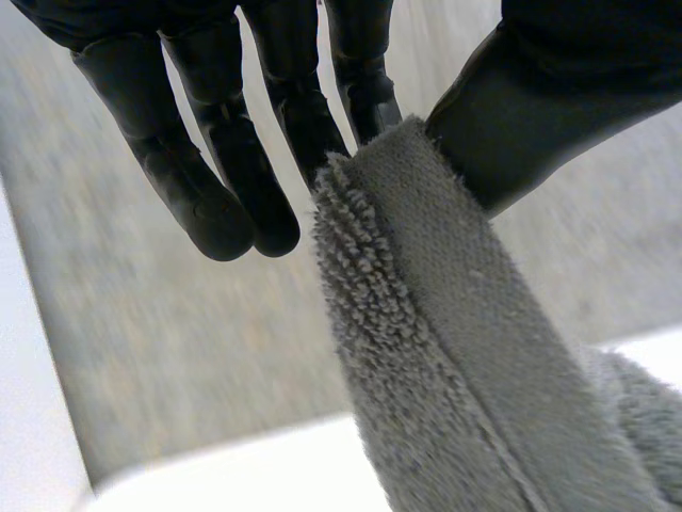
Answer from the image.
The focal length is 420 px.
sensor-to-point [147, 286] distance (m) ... 0.556
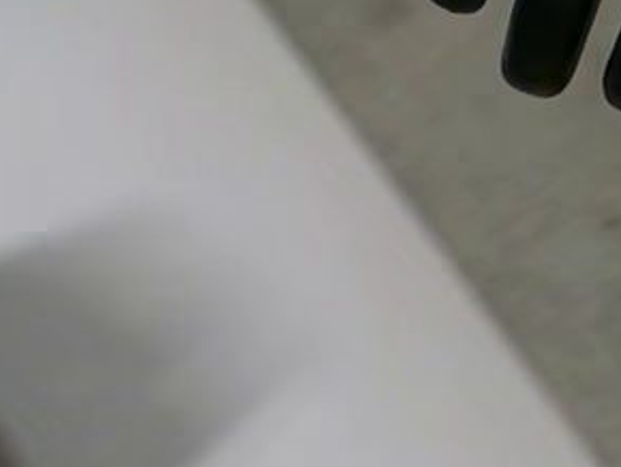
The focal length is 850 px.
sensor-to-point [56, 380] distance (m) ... 0.254
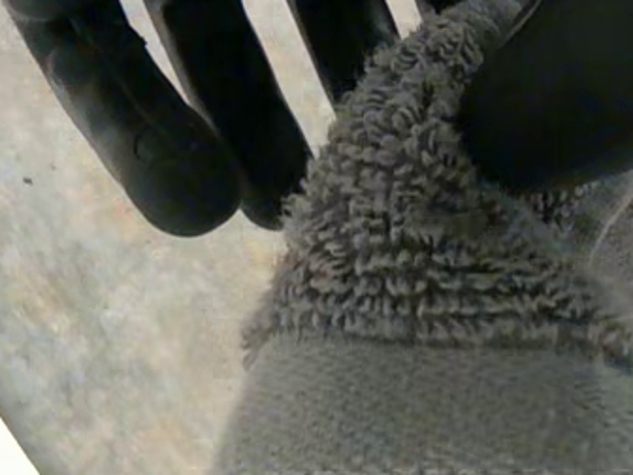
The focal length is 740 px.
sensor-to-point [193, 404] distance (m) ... 0.652
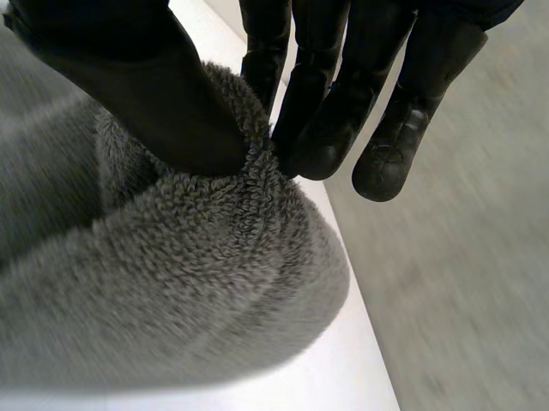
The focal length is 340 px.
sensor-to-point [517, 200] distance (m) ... 0.570
